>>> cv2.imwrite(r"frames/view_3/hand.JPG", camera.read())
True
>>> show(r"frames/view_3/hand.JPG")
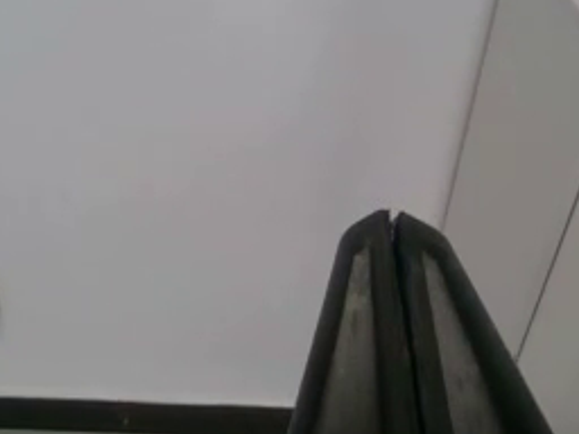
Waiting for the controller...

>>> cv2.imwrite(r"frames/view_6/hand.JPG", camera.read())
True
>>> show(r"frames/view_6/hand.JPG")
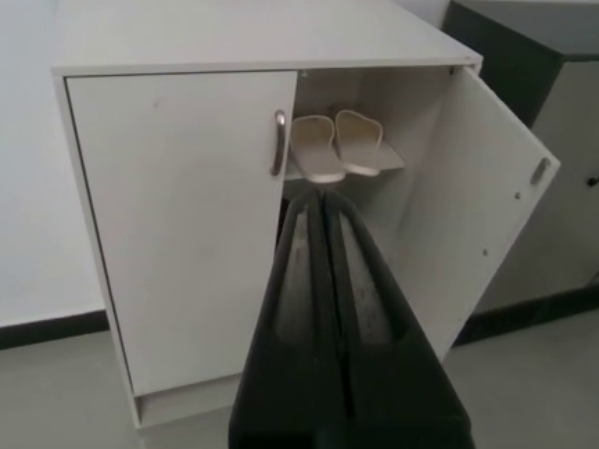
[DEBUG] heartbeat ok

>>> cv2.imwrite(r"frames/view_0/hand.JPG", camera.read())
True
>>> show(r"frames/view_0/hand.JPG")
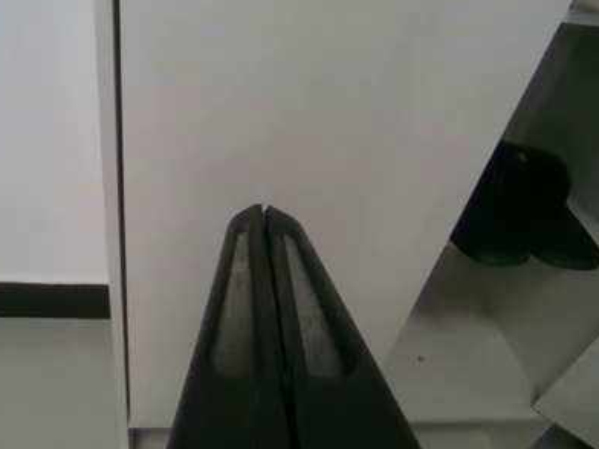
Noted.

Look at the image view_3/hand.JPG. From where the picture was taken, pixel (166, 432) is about 112.4 centimeters away.
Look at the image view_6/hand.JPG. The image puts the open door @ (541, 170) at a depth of 55.7 centimeters.
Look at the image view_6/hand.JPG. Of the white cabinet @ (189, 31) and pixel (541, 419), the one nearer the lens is the white cabinet @ (189, 31).
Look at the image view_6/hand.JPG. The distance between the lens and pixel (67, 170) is 81.4 centimeters.
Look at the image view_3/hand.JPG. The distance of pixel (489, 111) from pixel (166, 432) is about 70.3 centimeters.
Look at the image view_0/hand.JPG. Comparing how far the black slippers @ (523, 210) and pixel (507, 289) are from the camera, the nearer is the black slippers @ (523, 210).
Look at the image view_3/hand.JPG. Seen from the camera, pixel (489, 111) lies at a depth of 72.9 centimeters.
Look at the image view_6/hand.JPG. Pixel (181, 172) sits 55.6 centimeters from the camera.
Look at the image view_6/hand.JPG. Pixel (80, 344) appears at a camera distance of 106.8 centimeters.
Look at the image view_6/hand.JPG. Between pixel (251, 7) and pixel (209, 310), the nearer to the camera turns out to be pixel (251, 7).
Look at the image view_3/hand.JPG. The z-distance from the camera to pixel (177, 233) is 91.4 centimeters.
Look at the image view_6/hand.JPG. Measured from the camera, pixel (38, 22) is 66.2 centimeters away.
